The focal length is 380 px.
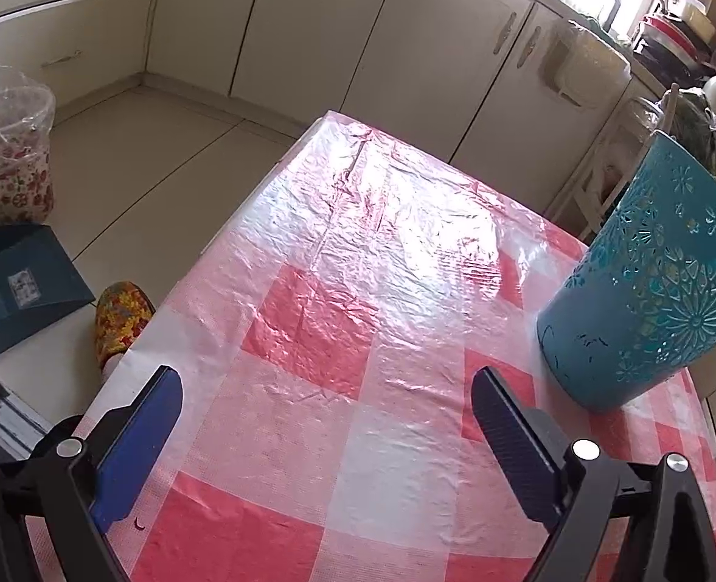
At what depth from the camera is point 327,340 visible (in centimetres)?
16.8

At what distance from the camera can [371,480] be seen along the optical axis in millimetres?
133

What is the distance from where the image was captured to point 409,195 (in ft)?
0.93

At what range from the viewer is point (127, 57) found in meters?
0.88

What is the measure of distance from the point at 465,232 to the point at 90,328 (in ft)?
1.94

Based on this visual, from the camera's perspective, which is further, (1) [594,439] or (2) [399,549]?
(1) [594,439]

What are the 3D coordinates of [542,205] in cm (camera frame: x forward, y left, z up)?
(110.4, -60.8, 26.8)

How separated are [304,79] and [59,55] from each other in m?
0.73

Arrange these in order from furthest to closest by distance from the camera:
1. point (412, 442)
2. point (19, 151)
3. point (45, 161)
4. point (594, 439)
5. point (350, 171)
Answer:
point (45, 161) > point (19, 151) > point (350, 171) > point (594, 439) > point (412, 442)

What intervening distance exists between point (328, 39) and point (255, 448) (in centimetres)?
107.6

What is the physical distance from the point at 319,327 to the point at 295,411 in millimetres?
44

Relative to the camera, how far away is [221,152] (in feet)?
3.16

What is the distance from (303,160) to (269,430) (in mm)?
183

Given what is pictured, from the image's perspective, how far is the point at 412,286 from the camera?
216 millimetres

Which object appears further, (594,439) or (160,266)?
(160,266)

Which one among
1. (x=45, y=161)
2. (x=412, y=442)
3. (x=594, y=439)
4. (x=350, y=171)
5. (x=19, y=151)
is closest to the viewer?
(x=412, y=442)

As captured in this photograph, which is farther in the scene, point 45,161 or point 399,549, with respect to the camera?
point 45,161

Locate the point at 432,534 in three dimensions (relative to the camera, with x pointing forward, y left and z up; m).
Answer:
(0.126, -0.032, -0.097)

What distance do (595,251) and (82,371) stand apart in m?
0.66

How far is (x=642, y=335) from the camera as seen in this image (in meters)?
0.17

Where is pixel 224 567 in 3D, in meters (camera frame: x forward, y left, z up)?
(0.090, 0.039, -0.089)

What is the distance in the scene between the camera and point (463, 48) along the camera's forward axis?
2.747 ft

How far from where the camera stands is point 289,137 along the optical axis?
1133mm
